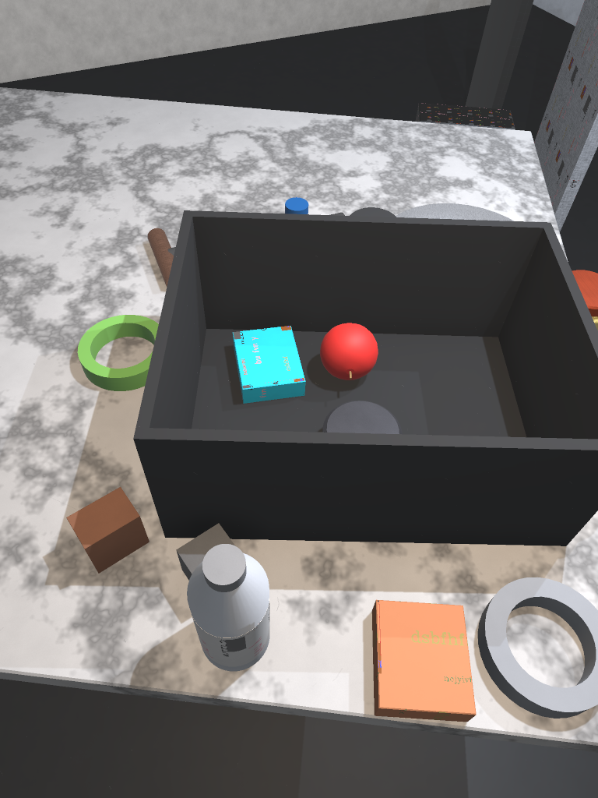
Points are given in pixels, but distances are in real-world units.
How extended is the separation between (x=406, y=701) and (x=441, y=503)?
16.4cm

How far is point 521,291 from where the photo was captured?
0.700 m

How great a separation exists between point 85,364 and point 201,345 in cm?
13.6

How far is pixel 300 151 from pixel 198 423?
614mm

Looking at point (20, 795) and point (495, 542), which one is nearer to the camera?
point (495, 542)

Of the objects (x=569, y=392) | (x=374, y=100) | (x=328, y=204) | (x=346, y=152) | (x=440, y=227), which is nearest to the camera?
(x=569, y=392)

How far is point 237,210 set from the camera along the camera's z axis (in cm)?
93.6

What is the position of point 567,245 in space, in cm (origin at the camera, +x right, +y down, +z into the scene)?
(101.9, -58.4, 225.6)

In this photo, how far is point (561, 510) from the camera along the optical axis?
0.536 m

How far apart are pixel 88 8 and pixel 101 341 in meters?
2.913

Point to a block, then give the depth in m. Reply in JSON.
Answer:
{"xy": [109, 529], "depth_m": 0.531}

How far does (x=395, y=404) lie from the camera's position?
69.7 centimetres

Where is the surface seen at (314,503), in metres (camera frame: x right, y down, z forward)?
(0.014, 0.094, 0.531)

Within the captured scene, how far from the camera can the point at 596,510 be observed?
1.757 ft

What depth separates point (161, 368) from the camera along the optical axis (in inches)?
19.65

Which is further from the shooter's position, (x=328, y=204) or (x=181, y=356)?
(x=328, y=204)

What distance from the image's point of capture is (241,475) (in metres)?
0.494

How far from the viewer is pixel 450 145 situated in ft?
3.558
